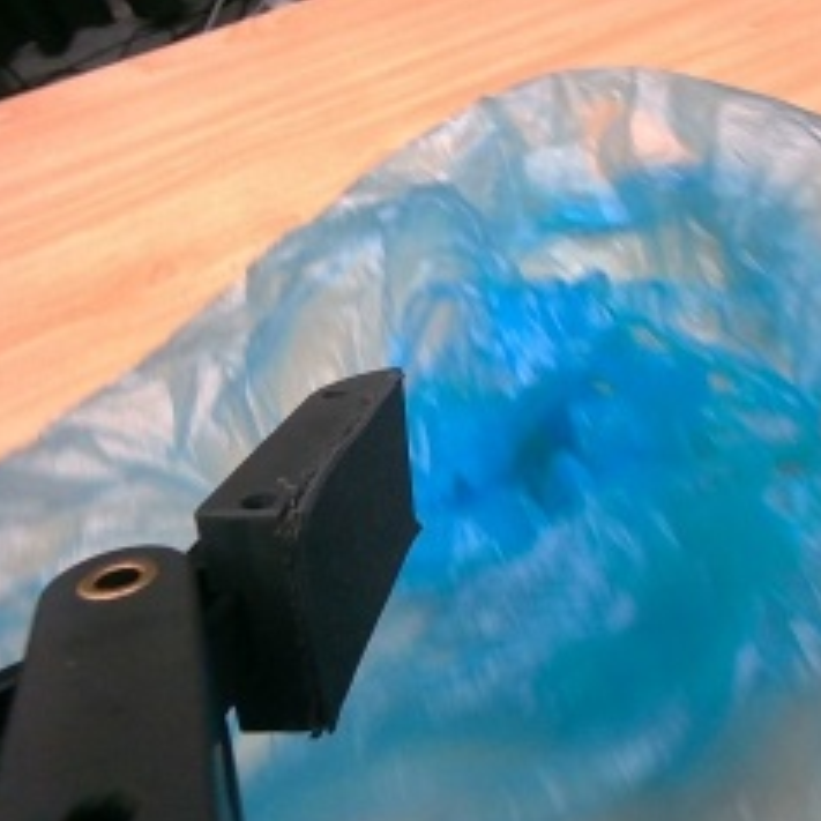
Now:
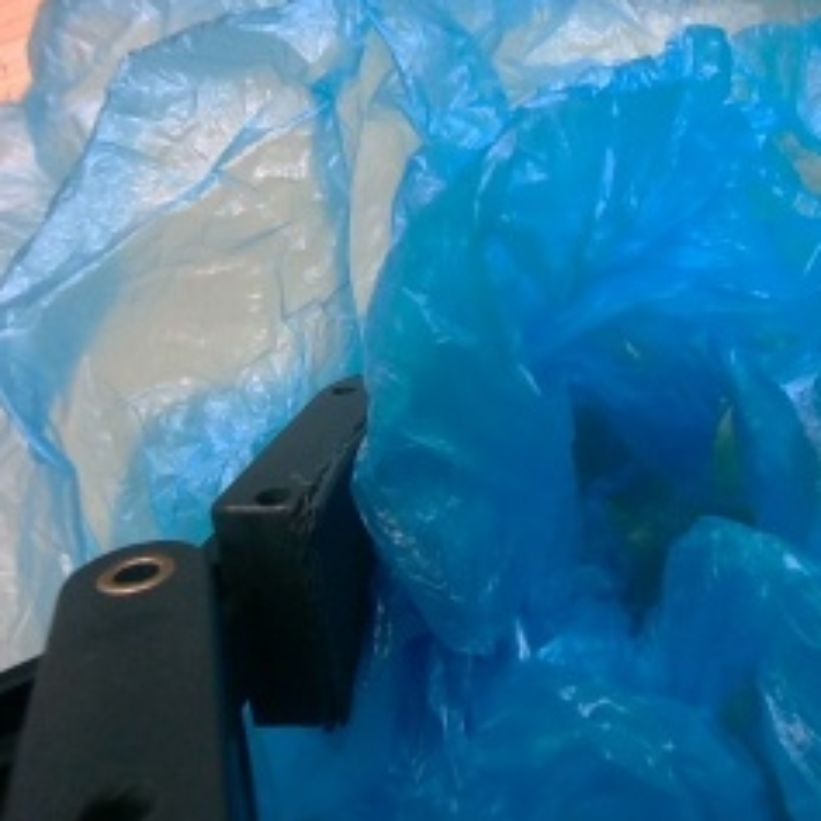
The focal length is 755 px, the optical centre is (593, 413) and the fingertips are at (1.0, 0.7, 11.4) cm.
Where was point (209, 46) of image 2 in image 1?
[339, 221]
